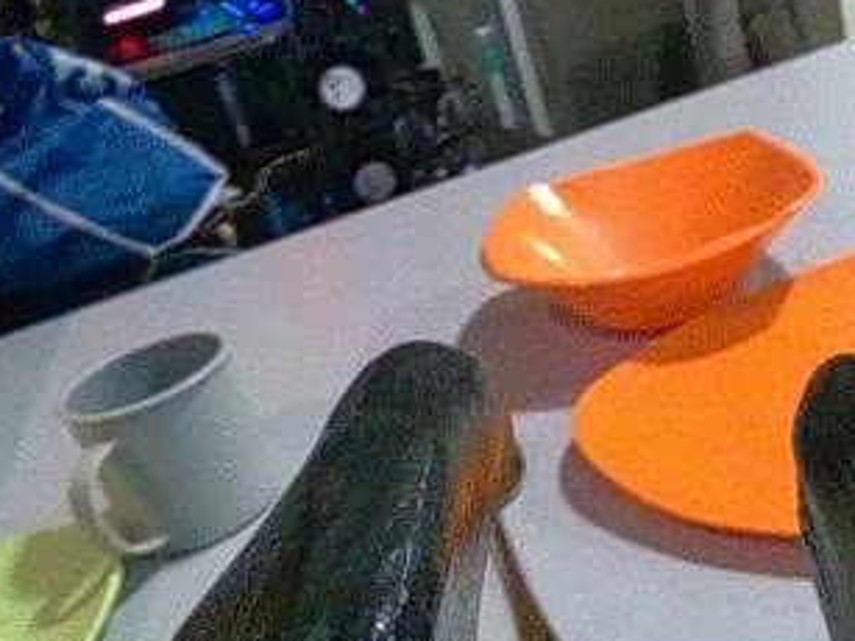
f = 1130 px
- Say the mug is blown rightward. Does it drift toward the edge or the middle of the image?
- the middle
- Where would you grab the mug, its right or left side, to pull it out toward the nearest side edge of the image?
- left
